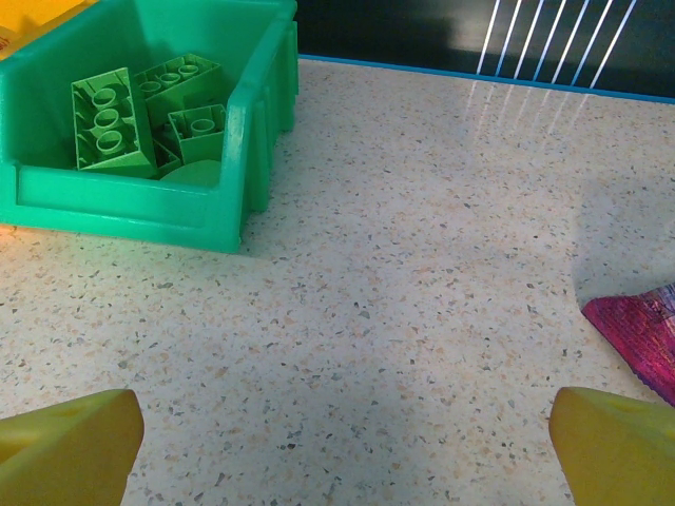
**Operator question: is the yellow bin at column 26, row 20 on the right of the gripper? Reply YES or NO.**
NO.

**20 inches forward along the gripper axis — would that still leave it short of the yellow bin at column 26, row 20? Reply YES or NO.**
NO.

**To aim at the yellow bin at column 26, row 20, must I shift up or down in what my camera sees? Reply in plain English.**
For the fingers to point right at the yellow bin at column 26, row 20, the wrist-cam view says move up.

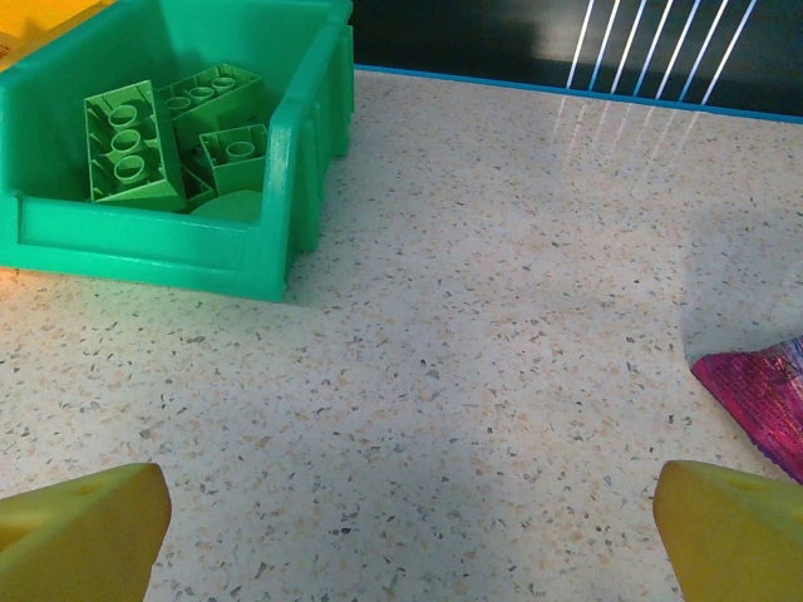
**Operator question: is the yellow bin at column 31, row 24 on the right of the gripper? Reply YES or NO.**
NO.

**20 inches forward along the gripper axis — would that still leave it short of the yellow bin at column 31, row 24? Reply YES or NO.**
NO.

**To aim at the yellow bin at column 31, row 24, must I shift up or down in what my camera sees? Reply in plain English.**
For the fingers to point right at the yellow bin at column 31, row 24, the wrist-cam view says move up.

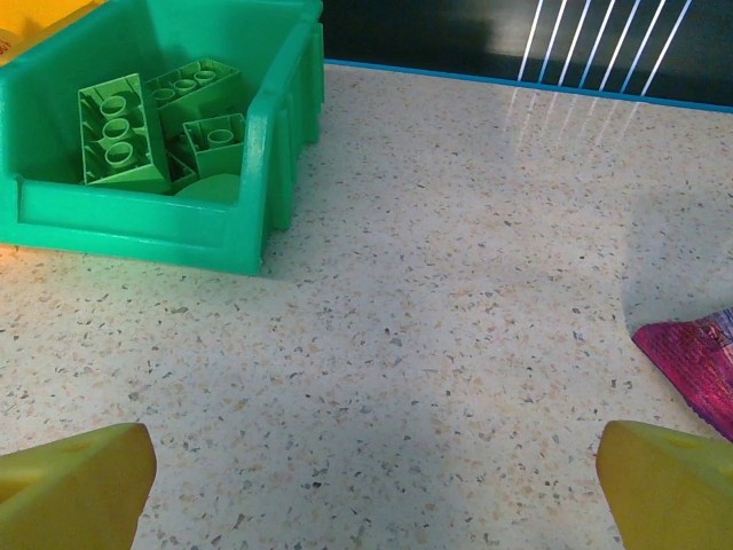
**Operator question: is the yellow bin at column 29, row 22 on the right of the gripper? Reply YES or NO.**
NO.

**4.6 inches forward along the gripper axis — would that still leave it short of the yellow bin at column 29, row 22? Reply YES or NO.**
YES.

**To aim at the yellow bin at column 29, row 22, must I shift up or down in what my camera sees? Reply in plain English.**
For the fingers to point right at the yellow bin at column 29, row 22, the wrist-cam view says move up.

